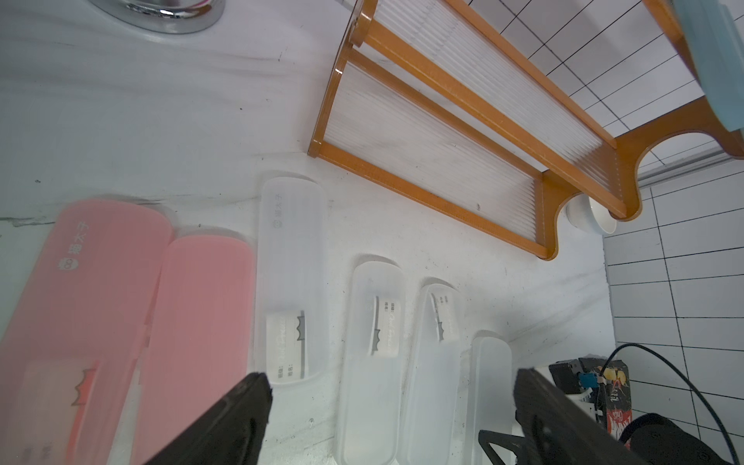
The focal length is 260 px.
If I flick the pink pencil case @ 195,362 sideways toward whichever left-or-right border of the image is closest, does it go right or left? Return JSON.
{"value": "left"}
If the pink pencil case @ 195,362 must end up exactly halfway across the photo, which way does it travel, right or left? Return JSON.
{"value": "right"}
